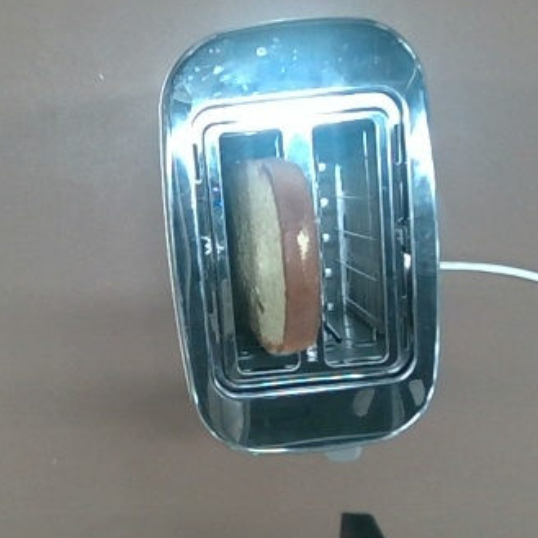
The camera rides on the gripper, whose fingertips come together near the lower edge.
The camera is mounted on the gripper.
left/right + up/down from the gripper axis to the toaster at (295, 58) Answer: 64 mm to the right and 168 mm up
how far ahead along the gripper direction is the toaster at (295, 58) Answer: 202 mm
